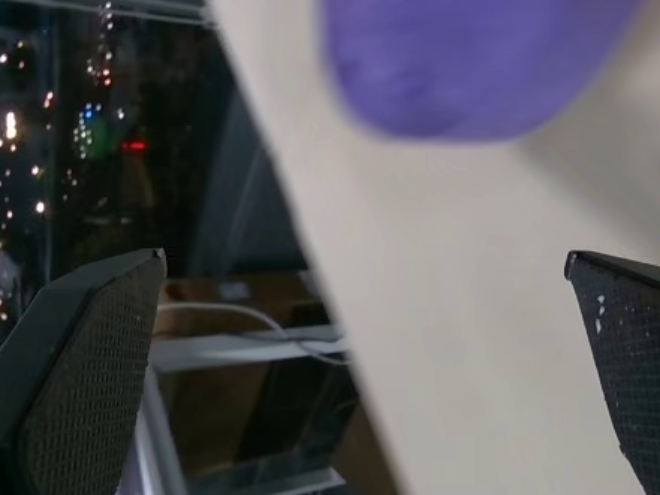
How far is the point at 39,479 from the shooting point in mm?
60

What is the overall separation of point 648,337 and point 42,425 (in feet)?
0.250

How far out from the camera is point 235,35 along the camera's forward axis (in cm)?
30.8

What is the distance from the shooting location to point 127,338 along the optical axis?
0.280 ft

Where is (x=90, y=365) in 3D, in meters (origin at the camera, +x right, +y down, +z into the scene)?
(-0.029, 0.015, 0.072)

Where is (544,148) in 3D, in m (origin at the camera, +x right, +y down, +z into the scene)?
(0.051, -0.024, 0.142)

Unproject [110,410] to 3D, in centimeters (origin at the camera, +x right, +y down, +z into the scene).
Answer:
(-2.9, 2.2, 7.8)

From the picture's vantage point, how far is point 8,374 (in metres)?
0.062

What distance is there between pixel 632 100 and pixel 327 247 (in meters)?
0.137

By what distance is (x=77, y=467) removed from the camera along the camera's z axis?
68 mm

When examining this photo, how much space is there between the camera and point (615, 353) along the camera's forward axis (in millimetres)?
91

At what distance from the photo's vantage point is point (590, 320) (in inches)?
3.89

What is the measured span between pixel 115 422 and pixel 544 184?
11.0 centimetres

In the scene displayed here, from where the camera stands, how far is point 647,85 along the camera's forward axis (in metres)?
0.122

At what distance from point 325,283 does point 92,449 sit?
0.175 metres

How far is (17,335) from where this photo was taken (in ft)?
0.222
